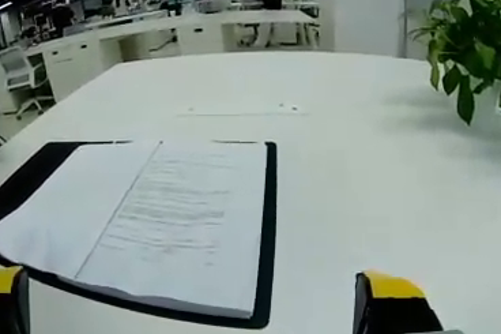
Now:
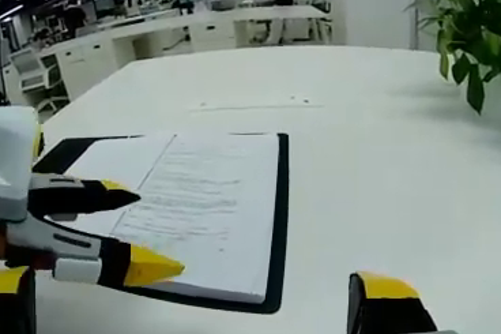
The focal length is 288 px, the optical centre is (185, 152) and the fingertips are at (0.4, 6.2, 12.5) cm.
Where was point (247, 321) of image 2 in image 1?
out of view
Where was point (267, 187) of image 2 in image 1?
[255, 198]
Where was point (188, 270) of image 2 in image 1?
[175, 284]
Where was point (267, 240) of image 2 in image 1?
[255, 253]
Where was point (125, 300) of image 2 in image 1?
[111, 314]
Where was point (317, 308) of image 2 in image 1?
[308, 323]
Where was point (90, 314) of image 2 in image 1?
[77, 327]
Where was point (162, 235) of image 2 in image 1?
[148, 247]
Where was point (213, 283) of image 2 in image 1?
[200, 298]
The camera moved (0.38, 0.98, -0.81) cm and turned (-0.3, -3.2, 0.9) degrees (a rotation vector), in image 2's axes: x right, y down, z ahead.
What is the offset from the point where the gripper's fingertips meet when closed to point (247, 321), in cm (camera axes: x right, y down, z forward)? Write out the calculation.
Same point in image 1: out of view, so can't triangulate
Estimated depth ≈ 21.6 cm
Right of the camera ≈ 5.4 cm
Down from the camera ≈ 14.6 cm
From the fingertips = (right, down, depth) - fingertips = (5.4, 14.6, 21.6) - (0.4, 6.2, 12.5) = (5.0, 8.4, 9.1) cm
Between the fingers? no
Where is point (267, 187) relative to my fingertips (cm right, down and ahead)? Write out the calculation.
Same point in image 1: (255, 198)
Lens distortion: small
Without the rotation = (255, 198) rotated by (0.3, 3.2, -0.9) degrees = (273, 196)
Shift in y = 196 - 187 = 9 px, too small to triangulate
Estimated depth ≈ 34.9 cm
Right of the camera ≈ 10.3 cm
Down from the camera ≈ 4.3 cm
From the fingertips = (right, down, depth) - fingertips = (10.3, 4.3, 34.9) - (0.4, 6.2, 12.5) = (9.9, -1.9, 22.4) cm
Between the fingers? no
